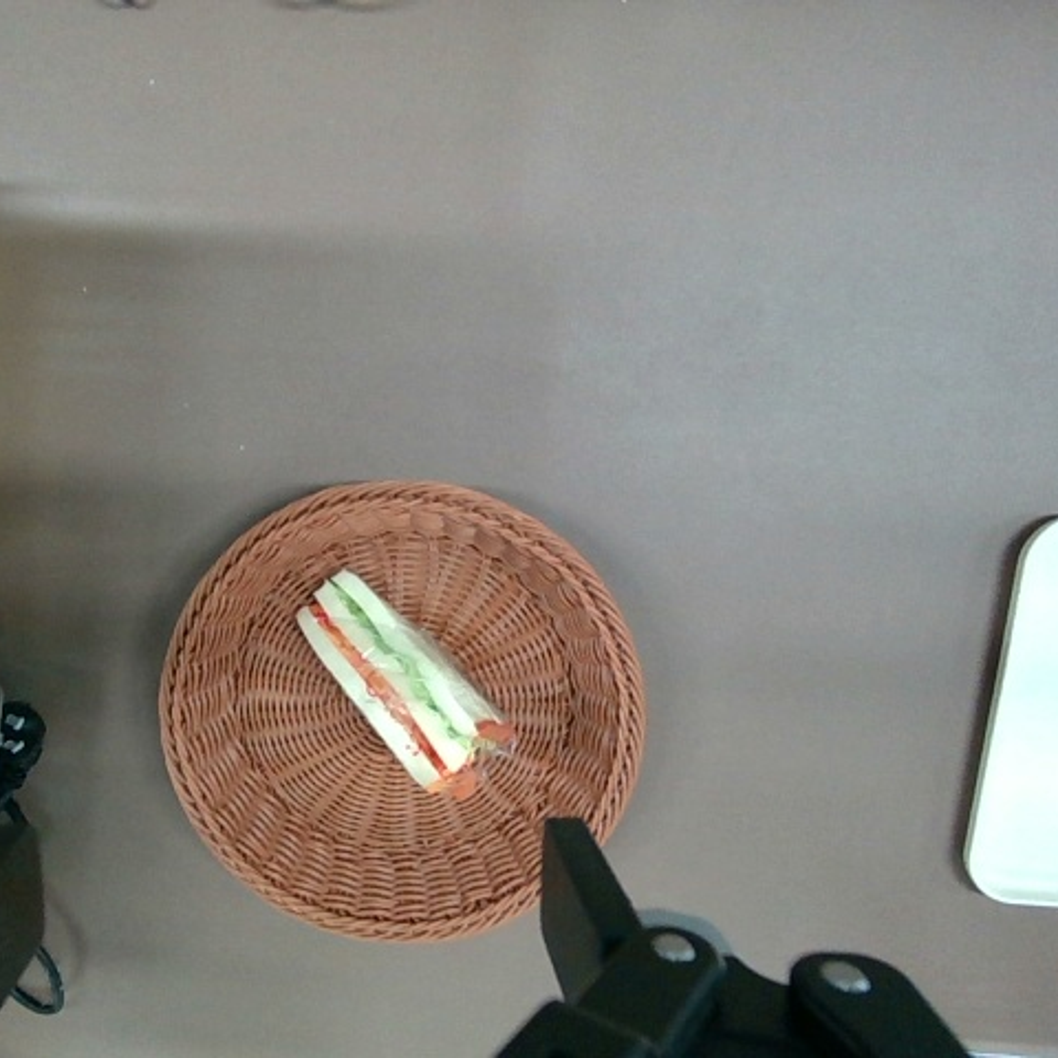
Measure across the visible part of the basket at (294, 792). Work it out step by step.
Actual size ≈ 28.9 cm
Edge pixels: (228, 865), (573, 551)
Size in the image = sqrt((573 - 228)^2 + (865 - 551)^2) = 466 px
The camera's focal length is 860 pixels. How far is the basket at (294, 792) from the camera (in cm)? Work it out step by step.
Depth = focal length * actual size / size in the image = 860 * 28.9 / 466 = 53.3 cm
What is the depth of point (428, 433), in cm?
54.2
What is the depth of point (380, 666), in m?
0.481
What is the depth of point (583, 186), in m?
0.517
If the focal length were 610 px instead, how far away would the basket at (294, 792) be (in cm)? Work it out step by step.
Depth = focal length * actual size / size in the image = 610 * 28.9 / 466 = 37.8 cm
